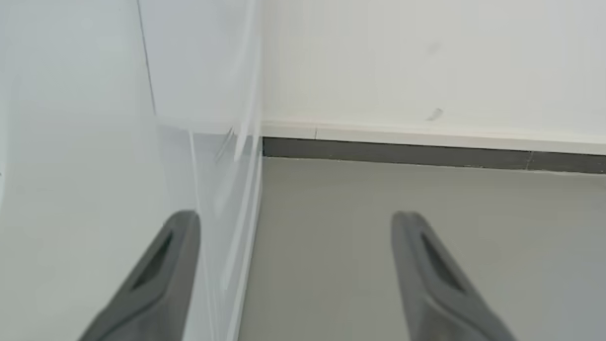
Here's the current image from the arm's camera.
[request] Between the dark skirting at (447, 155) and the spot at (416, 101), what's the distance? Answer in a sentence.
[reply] The dark skirting at (447, 155) and the spot at (416, 101) are 130 millimetres apart.
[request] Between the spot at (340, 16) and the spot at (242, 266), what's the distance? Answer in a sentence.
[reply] The actual distance between the spot at (340, 16) and the spot at (242, 266) is close to 445 millimetres.
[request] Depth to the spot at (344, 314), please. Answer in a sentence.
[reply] Seen from the camera, the spot at (344, 314) lies at a depth of 649 millimetres.
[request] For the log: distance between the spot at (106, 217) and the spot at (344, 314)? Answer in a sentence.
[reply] The vector from the spot at (106, 217) to the spot at (344, 314) has a length of 456 millimetres.
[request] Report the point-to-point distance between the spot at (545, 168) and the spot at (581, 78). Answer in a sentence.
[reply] The spot at (545, 168) and the spot at (581, 78) are 179 millimetres apart.
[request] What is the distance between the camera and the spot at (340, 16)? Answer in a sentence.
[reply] From the lens, the spot at (340, 16) is about 808 millimetres away.
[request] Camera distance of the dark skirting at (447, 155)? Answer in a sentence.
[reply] The photo places the dark skirting at (447, 155) at a depth of 930 millimetres.
